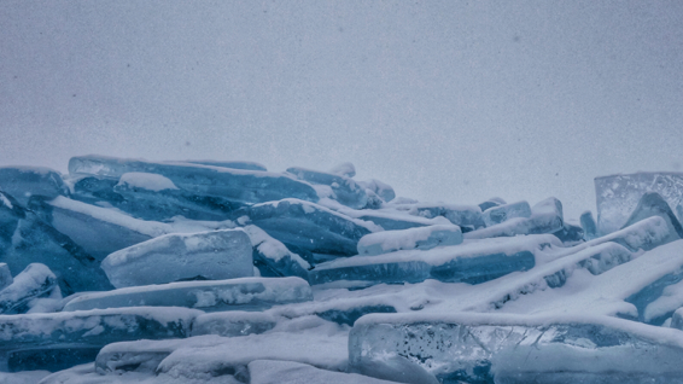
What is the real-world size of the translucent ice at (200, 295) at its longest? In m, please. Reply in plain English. around 0.99 m
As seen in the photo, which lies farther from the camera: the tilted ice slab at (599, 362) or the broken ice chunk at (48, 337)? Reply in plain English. The broken ice chunk is farther.
